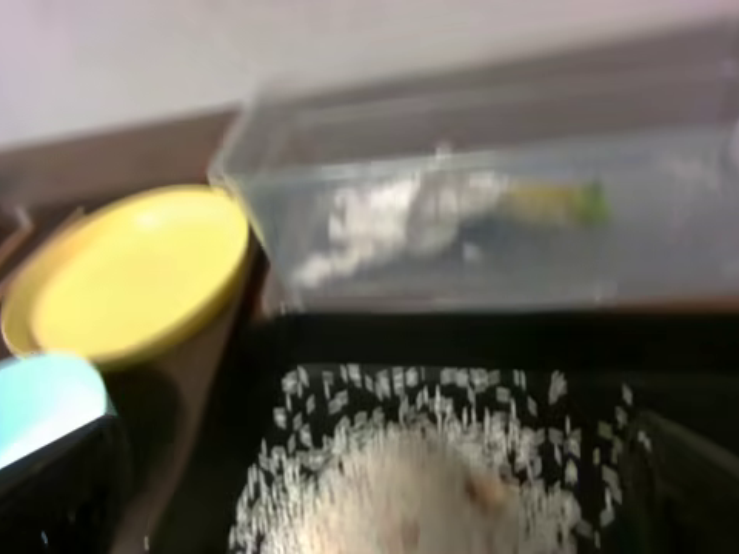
### You're trying to reach the plate at (127, 283). Move left or right?
left

### You're trying to reach the black tray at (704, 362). Move left or right?
right

### Depth to the black tray, please. [millimeters]
233

### If the end effector travels 100 millimetres straight along where it's pointed, does it stop short of the plate at (127, 283)? Yes or no?
yes

